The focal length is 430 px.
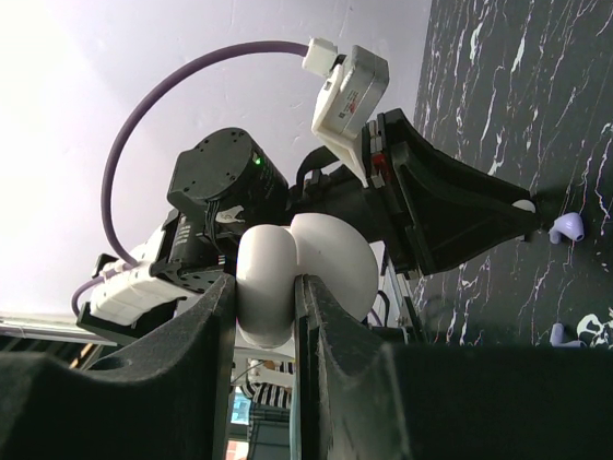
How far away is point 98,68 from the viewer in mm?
769

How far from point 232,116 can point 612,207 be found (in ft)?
2.188

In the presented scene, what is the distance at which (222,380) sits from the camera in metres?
0.105

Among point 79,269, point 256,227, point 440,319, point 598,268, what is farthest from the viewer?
point 79,269

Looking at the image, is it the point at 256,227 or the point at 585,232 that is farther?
the point at 585,232

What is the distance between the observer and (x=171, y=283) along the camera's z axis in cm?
37.7

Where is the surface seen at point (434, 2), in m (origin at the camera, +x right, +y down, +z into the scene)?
(0.196, -0.350, 0.665)

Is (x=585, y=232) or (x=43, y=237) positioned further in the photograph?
(x=43, y=237)

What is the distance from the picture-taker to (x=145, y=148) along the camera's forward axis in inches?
32.47

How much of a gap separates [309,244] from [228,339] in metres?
0.051

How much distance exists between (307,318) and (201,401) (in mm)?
35

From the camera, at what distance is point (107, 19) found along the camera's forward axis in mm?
736

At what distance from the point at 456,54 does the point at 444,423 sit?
578mm

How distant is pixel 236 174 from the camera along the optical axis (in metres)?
0.255

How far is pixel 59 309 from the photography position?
995 millimetres

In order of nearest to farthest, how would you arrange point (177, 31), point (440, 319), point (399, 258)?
point (399, 258), point (440, 319), point (177, 31)

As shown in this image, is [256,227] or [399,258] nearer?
[256,227]

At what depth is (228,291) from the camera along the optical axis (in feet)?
0.400

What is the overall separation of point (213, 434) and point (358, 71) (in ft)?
0.659

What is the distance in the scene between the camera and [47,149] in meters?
0.835

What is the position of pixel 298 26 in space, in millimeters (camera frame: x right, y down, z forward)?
(-13, -345, 728)

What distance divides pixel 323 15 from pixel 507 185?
0.536 metres

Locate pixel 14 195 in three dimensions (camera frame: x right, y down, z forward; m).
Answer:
(-0.618, -0.074, 0.880)
